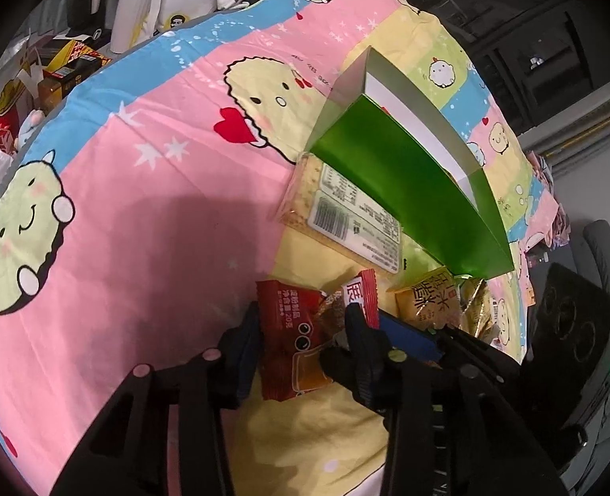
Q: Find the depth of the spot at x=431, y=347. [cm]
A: It's roughly 13.1 centimetres from the lens.
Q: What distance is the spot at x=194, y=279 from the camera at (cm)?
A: 10.4 centimetres from the camera.
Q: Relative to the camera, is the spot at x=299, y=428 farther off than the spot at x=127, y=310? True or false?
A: True.
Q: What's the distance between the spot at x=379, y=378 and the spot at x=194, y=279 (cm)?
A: Around 8.8 centimetres, point to point.
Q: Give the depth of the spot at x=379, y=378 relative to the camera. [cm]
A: Roughly 7.0 centimetres from the viewpoint.
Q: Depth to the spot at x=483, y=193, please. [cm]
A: Maybe 30.0 centimetres.
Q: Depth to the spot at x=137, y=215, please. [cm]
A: The camera is 9.1 centimetres from the spot at x=137, y=215.
